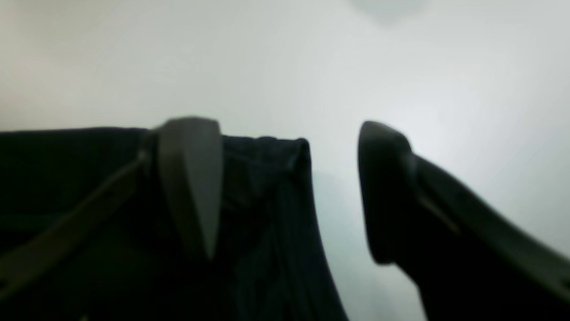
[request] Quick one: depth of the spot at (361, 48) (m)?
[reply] 0.22 meters
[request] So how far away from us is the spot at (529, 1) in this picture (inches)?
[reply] 10 inches
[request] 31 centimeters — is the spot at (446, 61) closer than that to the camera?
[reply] Yes
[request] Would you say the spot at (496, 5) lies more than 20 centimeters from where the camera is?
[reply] Yes
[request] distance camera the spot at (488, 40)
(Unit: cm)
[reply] 24 centimeters
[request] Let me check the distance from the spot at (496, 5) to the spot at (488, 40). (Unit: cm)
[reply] 3 centimeters
